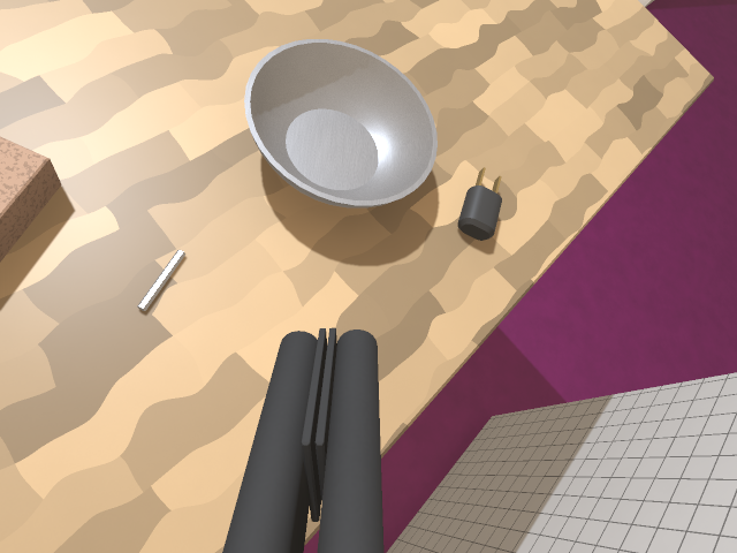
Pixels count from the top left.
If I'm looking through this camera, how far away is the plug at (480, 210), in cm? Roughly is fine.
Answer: 30 centimeters
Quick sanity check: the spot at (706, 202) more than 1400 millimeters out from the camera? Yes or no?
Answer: yes
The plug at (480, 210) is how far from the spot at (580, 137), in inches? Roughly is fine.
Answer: 6 inches
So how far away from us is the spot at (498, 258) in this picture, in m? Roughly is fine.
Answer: 0.31 meters
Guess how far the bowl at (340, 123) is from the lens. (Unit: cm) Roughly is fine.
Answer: 30 centimeters
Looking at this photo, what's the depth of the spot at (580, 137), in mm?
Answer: 386 millimeters
